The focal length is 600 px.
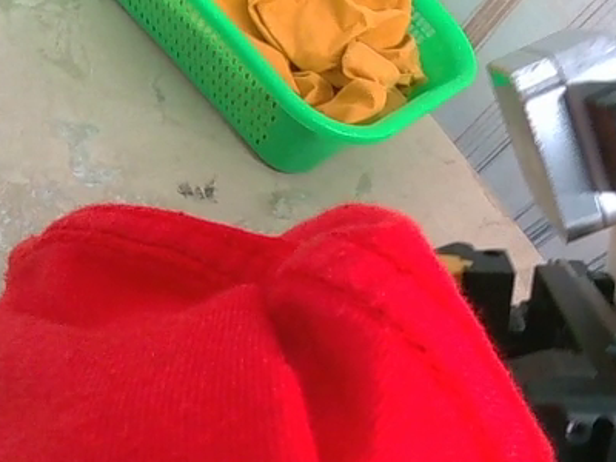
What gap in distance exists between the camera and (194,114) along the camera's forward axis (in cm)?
50.5

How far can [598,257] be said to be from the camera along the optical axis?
25.80 inches

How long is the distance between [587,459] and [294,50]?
0.473 metres

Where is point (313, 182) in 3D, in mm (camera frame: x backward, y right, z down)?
(-526, 6, -41)

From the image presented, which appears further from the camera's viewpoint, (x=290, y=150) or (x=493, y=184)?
(x=493, y=184)

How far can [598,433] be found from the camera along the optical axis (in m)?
0.110

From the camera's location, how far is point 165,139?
0.477 metres

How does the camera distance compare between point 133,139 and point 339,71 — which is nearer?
point 133,139

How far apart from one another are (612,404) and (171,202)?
376 mm

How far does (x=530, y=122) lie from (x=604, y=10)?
0.556 meters

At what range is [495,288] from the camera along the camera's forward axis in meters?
0.177

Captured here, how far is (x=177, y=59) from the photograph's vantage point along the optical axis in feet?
1.668

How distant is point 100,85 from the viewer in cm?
47.7

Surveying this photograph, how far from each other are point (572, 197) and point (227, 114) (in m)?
0.406

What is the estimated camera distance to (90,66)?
48.2 centimetres

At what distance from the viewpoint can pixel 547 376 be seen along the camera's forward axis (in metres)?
0.120

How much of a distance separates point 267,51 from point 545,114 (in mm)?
430

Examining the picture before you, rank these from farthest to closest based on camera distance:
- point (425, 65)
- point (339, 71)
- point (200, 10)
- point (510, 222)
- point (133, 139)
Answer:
point (510, 222) → point (425, 65) → point (339, 71) → point (133, 139) → point (200, 10)

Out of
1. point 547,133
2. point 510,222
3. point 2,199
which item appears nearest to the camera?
point 547,133

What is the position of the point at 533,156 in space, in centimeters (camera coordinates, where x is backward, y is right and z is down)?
(-12.7, 4.9, -1.6)

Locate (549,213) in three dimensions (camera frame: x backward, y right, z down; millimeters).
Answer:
(-132, 55, -4)

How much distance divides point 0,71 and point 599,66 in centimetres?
42.8

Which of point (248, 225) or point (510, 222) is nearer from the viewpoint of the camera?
point (248, 225)
